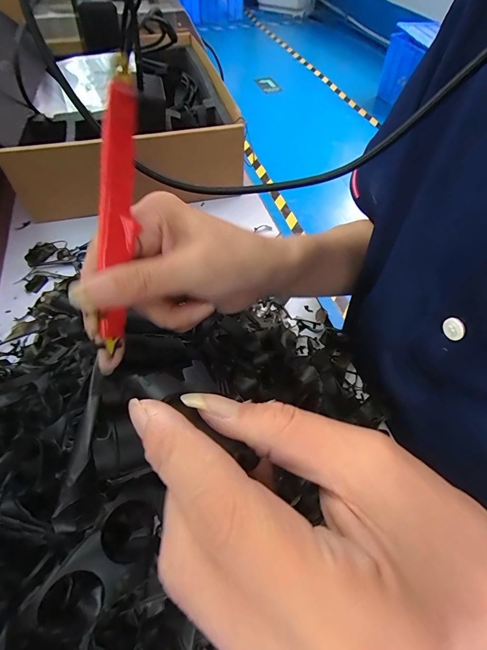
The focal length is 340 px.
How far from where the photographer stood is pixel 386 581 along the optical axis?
69mm

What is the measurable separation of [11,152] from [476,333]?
42.0cm

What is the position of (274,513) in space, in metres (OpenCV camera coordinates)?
(0.007, 0.042, 0.075)

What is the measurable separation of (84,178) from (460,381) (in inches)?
16.46

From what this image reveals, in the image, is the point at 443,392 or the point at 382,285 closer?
the point at 443,392

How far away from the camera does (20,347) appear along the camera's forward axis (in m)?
0.296

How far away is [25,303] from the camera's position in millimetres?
327

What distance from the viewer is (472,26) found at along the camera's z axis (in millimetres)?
174

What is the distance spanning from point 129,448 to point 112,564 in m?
0.046

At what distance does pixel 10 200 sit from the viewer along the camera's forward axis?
0.435 metres

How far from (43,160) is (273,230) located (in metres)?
0.256

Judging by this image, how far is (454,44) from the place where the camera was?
18.4 cm

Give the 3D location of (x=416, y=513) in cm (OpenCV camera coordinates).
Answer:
(4.6, 5.0, 8.9)

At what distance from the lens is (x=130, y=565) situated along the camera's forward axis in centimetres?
14.4

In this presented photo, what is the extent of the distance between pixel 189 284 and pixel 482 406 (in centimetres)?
15.8

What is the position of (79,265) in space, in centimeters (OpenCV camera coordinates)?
(-17.2, -6.2, 35.6)

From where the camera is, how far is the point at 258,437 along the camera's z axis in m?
0.100

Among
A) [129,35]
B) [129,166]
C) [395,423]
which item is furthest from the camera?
[129,35]

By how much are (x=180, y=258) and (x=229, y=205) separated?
295 millimetres

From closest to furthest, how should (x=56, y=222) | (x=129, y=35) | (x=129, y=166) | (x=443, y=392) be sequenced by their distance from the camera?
(x=129, y=166)
(x=443, y=392)
(x=129, y=35)
(x=56, y=222)

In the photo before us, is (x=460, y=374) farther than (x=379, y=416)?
No

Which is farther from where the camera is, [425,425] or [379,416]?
[379,416]

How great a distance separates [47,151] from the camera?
1.131ft
